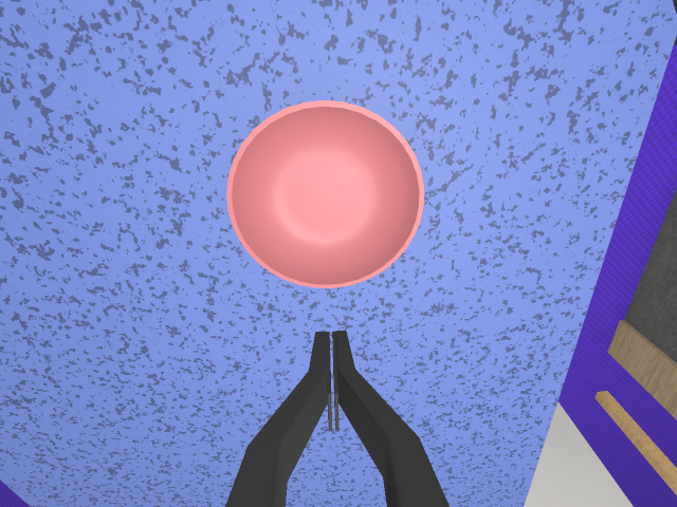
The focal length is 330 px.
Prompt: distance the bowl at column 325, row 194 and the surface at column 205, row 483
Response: The real-world distance between the bowl at column 325, row 194 and the surface at column 205, row 483 is approximately 380 millimetres.

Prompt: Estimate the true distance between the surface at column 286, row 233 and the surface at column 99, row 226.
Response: From the surface at column 286, row 233 to the surface at column 99, row 226 it is 128 millimetres.

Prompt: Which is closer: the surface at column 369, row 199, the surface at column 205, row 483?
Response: Between the surface at column 205, row 483 and the surface at column 369, row 199, the nearer to the camera turns out to be the surface at column 369, row 199.

